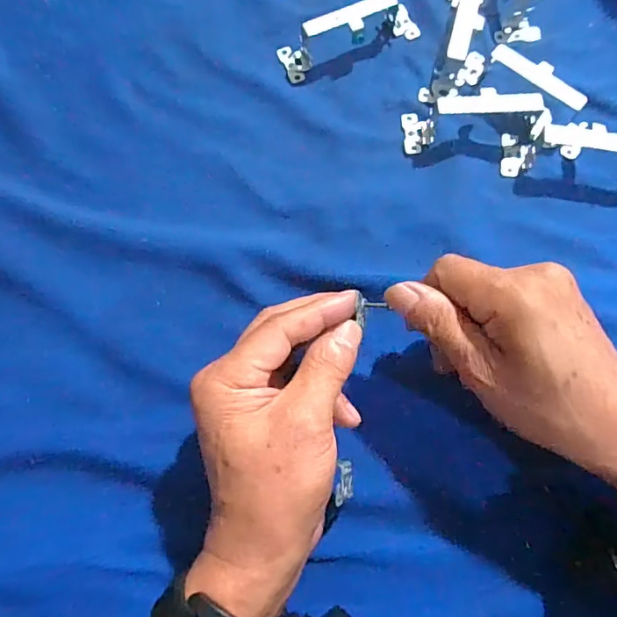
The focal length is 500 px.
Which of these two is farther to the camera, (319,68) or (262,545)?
(319,68)

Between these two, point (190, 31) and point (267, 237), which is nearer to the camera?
point (267, 237)

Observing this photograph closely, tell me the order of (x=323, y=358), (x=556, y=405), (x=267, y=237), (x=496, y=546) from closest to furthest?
(x=556, y=405), (x=323, y=358), (x=496, y=546), (x=267, y=237)

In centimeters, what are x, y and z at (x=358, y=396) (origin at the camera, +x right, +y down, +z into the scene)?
(3.0, 5.2, 30.3)

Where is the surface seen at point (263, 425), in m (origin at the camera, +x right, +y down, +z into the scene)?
(-0.020, 0.052, 0.228)

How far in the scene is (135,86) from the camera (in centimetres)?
36.6

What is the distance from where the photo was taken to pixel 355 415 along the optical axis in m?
0.27

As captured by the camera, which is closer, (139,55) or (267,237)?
(267,237)

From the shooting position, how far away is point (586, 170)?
34.1 centimetres

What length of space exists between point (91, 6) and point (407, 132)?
268 mm

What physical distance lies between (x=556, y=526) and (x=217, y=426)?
18.7 cm

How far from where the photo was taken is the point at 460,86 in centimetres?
35.9

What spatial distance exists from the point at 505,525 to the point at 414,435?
0.216 ft

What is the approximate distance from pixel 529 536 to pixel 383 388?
109 mm

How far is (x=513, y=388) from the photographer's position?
231 mm

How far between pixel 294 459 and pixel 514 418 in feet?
0.34

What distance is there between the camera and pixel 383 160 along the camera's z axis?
0.35 metres

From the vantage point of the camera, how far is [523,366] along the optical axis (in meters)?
0.22

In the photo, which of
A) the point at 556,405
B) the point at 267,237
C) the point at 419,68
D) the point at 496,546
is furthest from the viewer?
the point at 419,68

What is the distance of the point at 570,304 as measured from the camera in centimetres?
22.9

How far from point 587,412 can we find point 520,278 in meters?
0.07

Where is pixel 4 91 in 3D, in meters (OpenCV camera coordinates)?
(-0.223, -0.160, 0.366)

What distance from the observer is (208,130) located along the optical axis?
0.36 m
